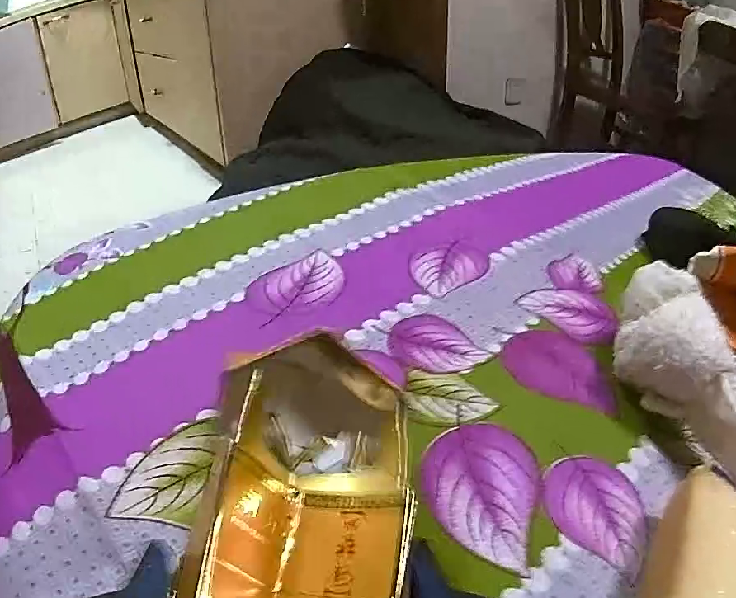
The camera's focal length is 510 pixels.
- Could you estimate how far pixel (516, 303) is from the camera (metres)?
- approximately 0.22 m
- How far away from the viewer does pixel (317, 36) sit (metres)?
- approximately 1.38 m
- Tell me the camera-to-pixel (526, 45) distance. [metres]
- approximately 1.45 m
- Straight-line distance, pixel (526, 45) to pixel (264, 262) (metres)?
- approximately 1.57 m
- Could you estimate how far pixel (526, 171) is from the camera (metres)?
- approximately 0.36 m
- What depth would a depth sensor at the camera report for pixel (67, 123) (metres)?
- approximately 2.27 m
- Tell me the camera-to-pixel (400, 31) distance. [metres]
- approximately 1.35 m
